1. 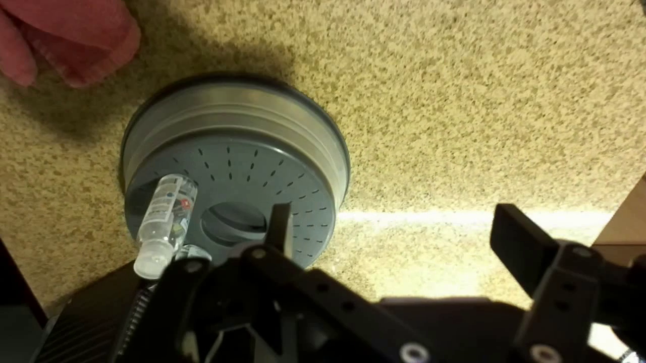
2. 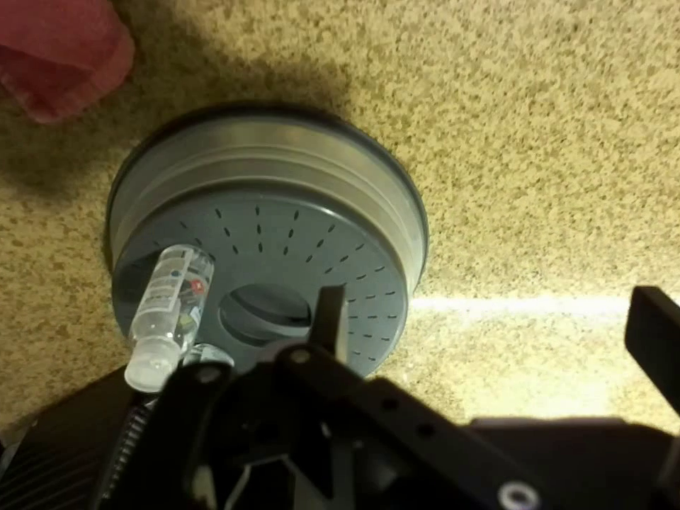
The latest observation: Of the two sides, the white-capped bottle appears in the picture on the left.
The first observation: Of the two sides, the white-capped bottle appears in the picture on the left.
